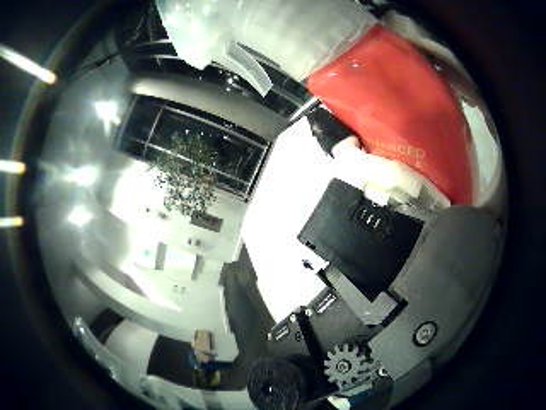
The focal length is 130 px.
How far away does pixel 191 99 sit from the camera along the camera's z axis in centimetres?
158.7

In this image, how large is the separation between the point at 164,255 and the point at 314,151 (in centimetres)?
398.2

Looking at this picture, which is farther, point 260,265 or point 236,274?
point 236,274

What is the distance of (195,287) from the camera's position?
275.0cm

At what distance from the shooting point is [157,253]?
253.4 centimetres

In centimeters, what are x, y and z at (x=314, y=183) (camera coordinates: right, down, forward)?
(14.6, -6.3, 44.2)

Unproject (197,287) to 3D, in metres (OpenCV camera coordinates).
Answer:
(-2.028, 2.304, 2.791)

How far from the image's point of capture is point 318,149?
1.612ft

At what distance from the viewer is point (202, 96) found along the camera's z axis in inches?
63.60

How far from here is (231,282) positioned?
2.831 metres

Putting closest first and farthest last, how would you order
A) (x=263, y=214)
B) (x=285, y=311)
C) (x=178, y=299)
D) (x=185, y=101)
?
1. (x=285, y=311)
2. (x=263, y=214)
3. (x=185, y=101)
4. (x=178, y=299)

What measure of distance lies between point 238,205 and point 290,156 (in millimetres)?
2544

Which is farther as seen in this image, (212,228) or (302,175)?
(212,228)

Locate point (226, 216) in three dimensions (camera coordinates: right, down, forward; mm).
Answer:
(-1101, 336, 2981)

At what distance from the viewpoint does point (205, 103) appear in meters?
1.686

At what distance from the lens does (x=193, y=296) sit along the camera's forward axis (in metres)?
2.436

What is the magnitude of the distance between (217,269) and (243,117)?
3.708 m

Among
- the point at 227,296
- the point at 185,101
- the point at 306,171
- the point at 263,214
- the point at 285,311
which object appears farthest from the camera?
the point at 227,296

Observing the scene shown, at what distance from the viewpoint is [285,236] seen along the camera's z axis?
1.604ft

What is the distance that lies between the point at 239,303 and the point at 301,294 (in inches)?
97.56

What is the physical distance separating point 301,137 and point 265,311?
188.1cm

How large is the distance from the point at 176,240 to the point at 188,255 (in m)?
0.554

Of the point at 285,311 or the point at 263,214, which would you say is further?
the point at 263,214
